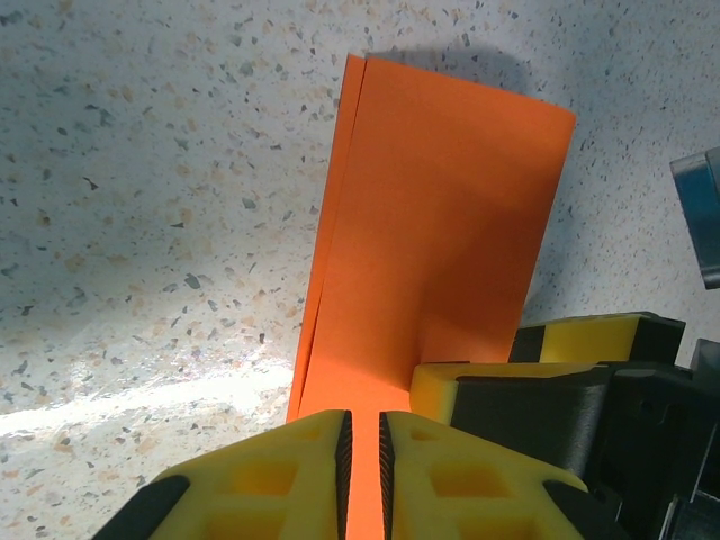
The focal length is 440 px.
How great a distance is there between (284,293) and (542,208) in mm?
99

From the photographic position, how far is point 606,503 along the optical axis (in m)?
0.106

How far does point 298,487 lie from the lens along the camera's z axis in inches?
2.40

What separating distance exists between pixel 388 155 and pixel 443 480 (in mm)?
100

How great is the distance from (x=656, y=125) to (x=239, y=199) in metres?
0.259

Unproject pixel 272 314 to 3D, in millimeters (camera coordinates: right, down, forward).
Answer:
(-27, 14, 138)

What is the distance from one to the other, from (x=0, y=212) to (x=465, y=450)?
0.343ft

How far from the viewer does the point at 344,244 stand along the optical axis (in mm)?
144

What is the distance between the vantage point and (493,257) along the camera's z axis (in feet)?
0.526

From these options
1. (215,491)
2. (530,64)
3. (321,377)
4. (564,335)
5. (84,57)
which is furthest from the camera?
(564,335)

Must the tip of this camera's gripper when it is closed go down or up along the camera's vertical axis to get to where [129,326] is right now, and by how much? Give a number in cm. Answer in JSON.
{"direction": "up", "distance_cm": 1.9}

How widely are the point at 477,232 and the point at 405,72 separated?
5.9cm

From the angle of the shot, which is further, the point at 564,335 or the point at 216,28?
the point at 564,335

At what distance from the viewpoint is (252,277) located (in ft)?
0.428

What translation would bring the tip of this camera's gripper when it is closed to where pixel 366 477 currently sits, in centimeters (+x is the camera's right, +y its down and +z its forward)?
(0.1, 4.7, 7.8)

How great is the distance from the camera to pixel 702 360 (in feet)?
0.390

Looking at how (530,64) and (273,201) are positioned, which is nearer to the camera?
(273,201)

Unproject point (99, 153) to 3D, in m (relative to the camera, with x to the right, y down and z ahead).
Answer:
(-0.060, -0.027, 0.100)

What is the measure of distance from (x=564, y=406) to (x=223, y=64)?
0.120 metres

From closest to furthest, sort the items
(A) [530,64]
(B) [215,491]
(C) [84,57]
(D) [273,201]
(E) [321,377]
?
(B) [215,491]
(C) [84,57]
(D) [273,201]
(E) [321,377]
(A) [530,64]

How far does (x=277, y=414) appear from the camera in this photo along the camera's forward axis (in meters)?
0.149

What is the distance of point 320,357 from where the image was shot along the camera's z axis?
0.496 ft

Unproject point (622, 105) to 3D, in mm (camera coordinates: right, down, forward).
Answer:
(139, -87, 230)

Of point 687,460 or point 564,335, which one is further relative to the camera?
point 564,335

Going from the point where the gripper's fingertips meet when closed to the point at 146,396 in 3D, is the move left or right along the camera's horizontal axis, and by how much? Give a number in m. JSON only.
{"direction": "left", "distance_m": 0.060}

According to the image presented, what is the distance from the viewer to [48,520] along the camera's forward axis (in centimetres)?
11.4

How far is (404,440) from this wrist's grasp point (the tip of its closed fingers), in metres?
0.021
